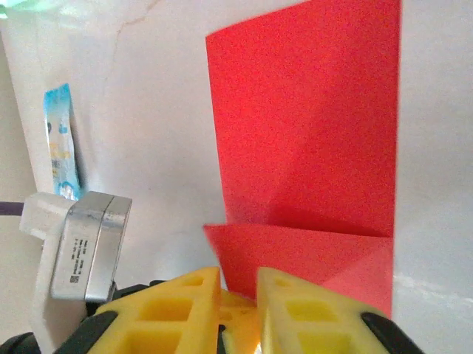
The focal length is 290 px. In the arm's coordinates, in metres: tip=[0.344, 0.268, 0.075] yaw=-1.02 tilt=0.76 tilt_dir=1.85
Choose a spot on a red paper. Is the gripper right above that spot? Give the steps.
Red paper: pixel (352, 265)
Going straight down, the gripper lands at: (327, 220)
Offset right in the picture: about 0.014 m
Offset up in the picture: about -0.018 m
Picture right, in the arm's axes = (cos(yaw), sin(yaw)) = (cos(-1.02), sin(-1.02)) = (0.523, -0.852)
Picture up, in the arm's axes = (-sin(yaw), cos(yaw)) = (0.852, 0.523)
Move = offset right * picture right + offset up * picture up = 0.014 * (0.523, -0.852) + (-0.018) * (0.852, 0.523) = (-0.008, -0.021) m
New position = tip + move = (0.344, 0.268) + (-0.008, -0.021) = (0.336, 0.247) m
Distance to move = sqrt((-0.008)^2 + (-0.021)^2) = 0.022 m
Lined up (within 0.02 m)? 0.022 >= 0.02, so no
